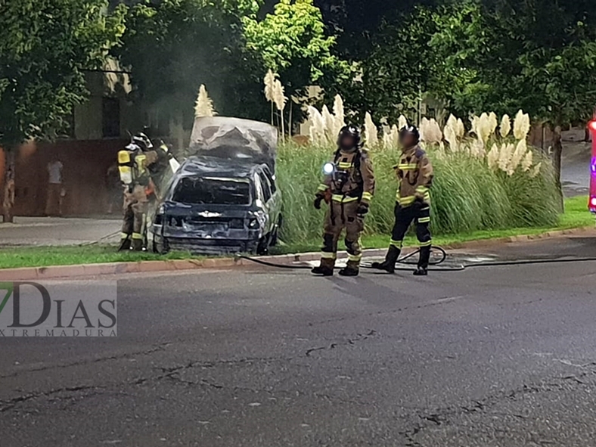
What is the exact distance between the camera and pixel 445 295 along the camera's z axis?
12354 mm

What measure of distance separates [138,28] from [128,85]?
316cm

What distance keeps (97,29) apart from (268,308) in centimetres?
1466

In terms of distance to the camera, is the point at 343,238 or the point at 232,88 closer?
the point at 343,238

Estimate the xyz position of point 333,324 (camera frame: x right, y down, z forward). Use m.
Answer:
(0.32, 0.93, 10.14)

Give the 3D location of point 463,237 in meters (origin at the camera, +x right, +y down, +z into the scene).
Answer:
(2.97, 0.26, 19.83)

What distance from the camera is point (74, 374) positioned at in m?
7.85

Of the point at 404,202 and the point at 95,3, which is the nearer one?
the point at 404,202

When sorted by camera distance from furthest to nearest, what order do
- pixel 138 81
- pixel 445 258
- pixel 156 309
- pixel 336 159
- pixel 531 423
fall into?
pixel 138 81, pixel 445 258, pixel 336 159, pixel 156 309, pixel 531 423

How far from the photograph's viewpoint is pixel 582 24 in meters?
26.4

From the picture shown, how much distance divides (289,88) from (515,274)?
14.9 meters

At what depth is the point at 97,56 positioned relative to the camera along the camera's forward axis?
24.9m

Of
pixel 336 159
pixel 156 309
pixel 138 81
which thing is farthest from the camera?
pixel 138 81

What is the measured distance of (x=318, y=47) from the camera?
28562 millimetres

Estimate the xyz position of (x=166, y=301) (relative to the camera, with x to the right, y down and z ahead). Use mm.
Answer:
(-1335, 793, 11329)

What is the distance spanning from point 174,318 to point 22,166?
19632 millimetres

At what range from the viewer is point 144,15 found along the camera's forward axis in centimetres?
2796

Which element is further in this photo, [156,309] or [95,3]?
[95,3]

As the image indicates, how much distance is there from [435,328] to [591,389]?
241cm

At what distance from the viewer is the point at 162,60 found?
28033 millimetres

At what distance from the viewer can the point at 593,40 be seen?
26.3 m

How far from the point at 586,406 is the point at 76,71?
18.8m

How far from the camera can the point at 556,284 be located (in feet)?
44.9
